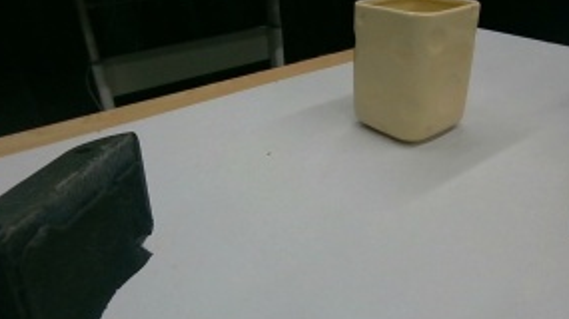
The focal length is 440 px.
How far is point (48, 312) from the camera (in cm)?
6.2
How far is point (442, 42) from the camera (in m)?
0.328
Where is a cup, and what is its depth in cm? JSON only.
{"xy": [414, 26], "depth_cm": 31.8}
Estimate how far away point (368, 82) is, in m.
0.369
